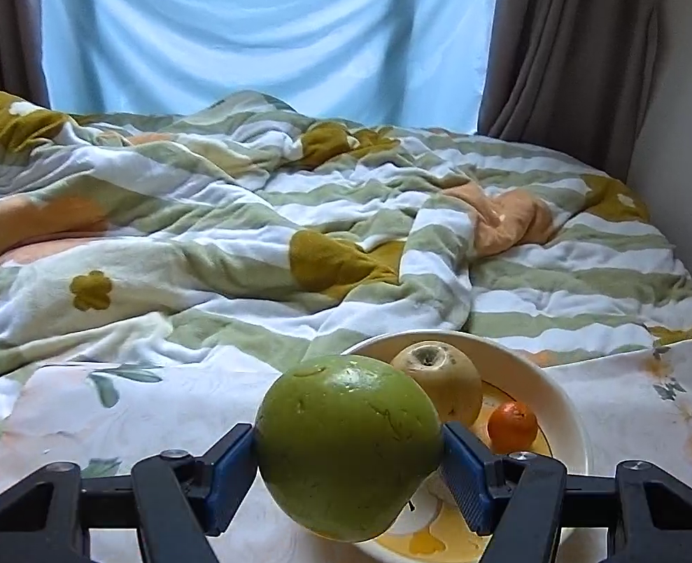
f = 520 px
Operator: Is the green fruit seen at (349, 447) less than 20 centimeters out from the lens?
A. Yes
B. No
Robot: A
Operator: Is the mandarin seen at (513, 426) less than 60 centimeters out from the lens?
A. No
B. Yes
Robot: B
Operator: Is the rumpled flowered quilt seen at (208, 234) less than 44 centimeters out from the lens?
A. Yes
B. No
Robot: B
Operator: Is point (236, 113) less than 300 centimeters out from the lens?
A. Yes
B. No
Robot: A
